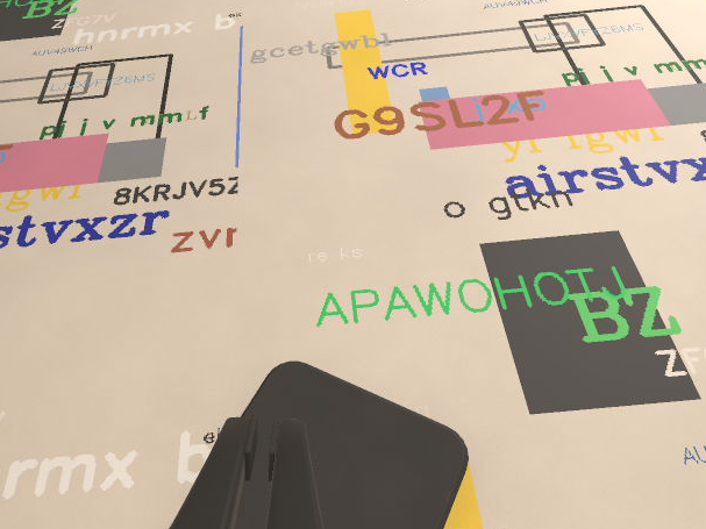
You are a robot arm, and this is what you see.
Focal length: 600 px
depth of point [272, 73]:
33.2 centimeters
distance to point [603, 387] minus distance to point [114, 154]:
-8.4 centimeters
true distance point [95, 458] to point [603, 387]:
17.5 centimeters
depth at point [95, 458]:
20.0 centimeters
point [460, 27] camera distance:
35.2 centimeters
